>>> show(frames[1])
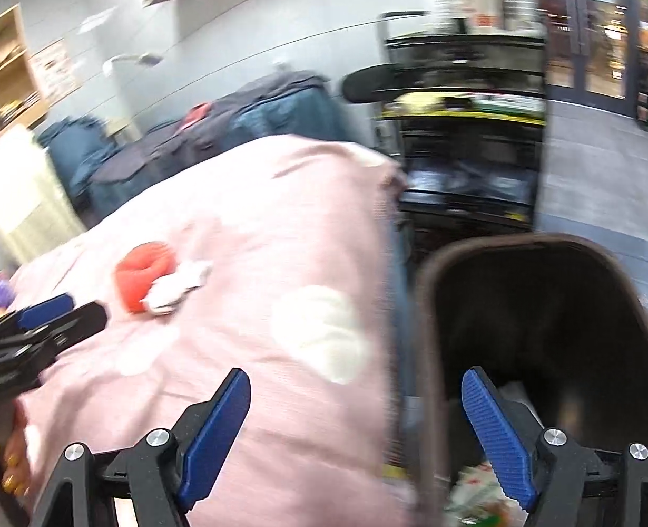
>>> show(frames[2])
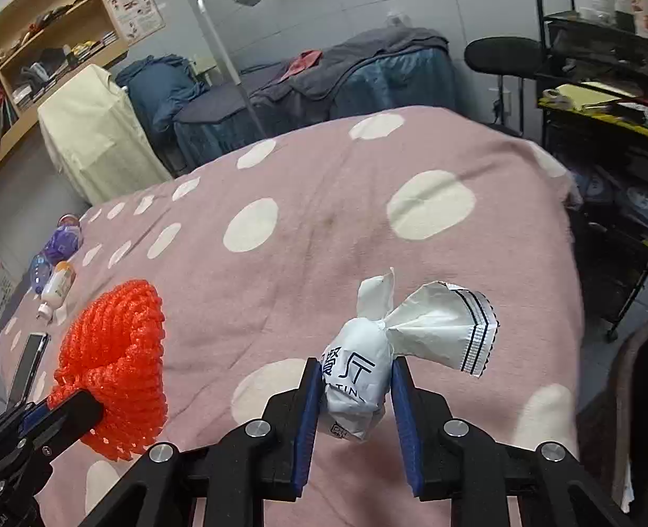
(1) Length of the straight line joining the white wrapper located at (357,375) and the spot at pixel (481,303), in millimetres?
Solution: 51
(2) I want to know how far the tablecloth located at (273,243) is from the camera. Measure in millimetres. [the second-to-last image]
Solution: 266
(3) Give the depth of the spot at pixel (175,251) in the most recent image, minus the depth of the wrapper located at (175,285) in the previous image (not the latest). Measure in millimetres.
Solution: 88
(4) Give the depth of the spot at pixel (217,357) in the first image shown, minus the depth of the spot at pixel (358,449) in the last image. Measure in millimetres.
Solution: 39
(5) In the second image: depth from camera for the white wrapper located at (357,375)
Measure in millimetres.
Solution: 109
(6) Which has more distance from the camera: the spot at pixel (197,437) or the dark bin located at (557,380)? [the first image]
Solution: dark bin located at (557,380)
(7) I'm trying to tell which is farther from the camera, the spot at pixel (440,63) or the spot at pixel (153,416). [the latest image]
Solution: spot at pixel (440,63)
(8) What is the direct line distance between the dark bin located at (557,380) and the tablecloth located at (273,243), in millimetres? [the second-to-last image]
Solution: 396
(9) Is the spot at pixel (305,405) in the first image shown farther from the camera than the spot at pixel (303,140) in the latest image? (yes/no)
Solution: no
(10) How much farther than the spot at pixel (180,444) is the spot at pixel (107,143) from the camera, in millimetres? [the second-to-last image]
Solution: 2006
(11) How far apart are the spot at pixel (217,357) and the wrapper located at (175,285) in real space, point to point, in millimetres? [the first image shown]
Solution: 155
